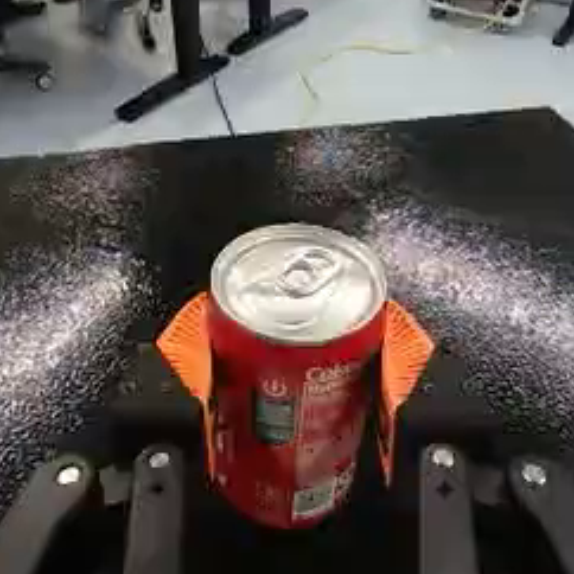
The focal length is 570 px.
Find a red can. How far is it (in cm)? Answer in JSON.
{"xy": [300, 290], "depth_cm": 13.4}
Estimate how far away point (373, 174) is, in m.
0.405
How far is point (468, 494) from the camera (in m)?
0.118
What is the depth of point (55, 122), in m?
1.931
